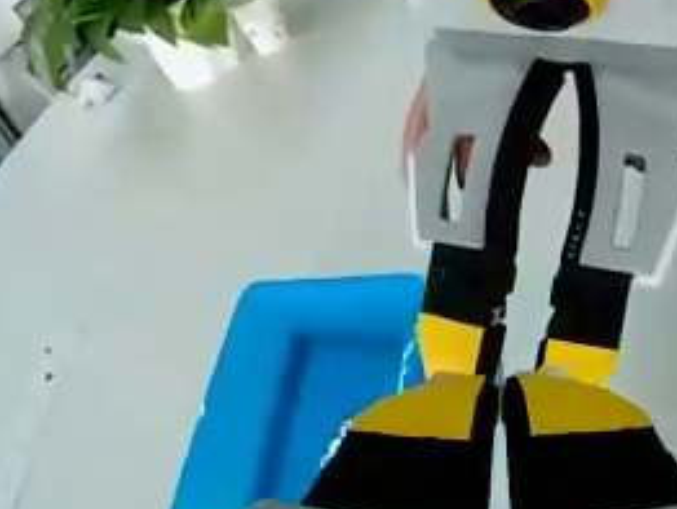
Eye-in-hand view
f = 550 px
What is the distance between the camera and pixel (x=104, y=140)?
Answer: 75 cm
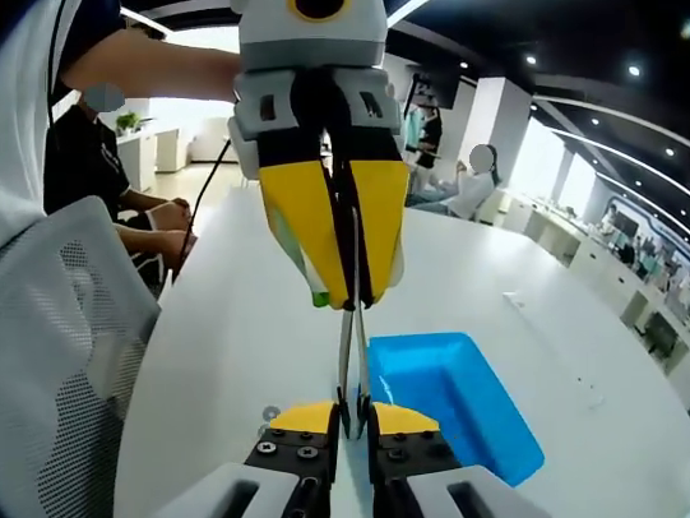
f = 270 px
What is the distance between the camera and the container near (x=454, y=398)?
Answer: 24 cm
